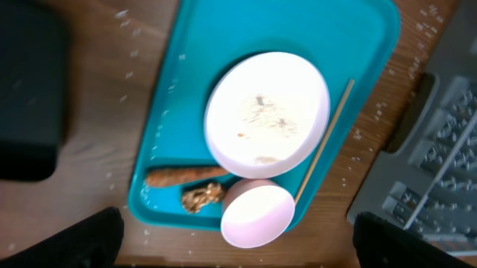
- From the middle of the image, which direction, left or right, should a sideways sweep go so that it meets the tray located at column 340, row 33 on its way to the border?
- right
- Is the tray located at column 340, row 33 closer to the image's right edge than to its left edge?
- yes
